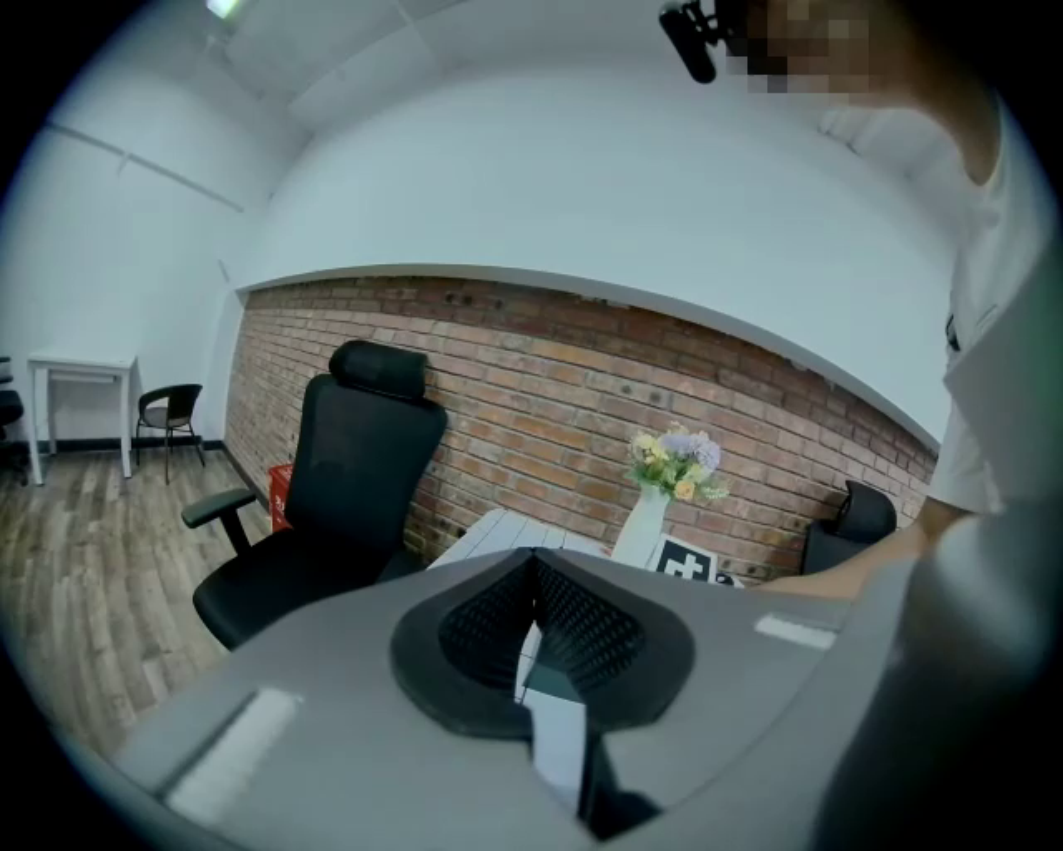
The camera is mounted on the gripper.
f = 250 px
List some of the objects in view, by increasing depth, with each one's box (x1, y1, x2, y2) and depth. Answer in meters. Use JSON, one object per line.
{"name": "artificial flower bouquet", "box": [626, 424, 727, 502], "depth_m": 0.472}
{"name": "white vase", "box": [611, 485, 671, 568], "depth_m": 0.539}
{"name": "black office chair", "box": [183, 341, 447, 648], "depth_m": 0.719}

